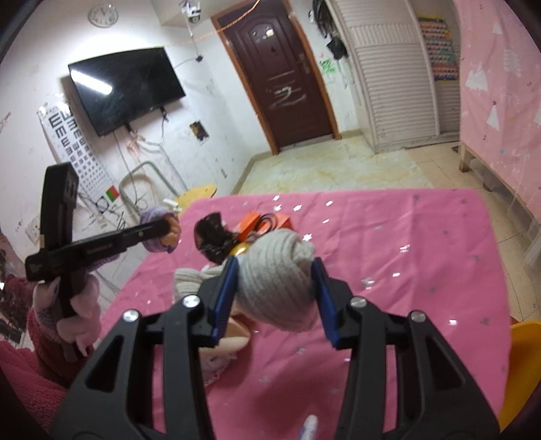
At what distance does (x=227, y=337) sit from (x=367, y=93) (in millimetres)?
1901

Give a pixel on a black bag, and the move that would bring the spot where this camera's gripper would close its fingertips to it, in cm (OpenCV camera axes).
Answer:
(212,240), offset (-7.5, -0.4, 11.2)

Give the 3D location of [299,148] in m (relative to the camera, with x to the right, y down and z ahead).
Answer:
(0.315, -0.806, 2.500)

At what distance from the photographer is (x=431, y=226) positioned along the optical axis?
193 mm

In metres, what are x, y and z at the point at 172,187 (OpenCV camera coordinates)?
(-0.647, -0.167, 1.212)

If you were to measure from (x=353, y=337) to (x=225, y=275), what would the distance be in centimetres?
6.5

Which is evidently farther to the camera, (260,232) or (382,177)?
(382,177)

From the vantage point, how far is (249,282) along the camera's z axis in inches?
3.90

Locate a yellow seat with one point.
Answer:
(521,365)

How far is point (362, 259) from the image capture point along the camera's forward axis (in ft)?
0.676

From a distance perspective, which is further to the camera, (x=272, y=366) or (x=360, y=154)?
(x=360, y=154)

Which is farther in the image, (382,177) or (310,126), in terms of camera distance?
(310,126)

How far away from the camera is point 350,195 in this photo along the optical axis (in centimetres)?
29.5

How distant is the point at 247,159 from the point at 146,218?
246.7 cm

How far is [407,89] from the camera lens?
4.281 feet

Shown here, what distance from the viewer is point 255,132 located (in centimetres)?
248.6

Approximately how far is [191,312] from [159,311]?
0.246m

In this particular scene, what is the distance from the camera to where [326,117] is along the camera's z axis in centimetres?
225.6

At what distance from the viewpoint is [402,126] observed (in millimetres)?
1539
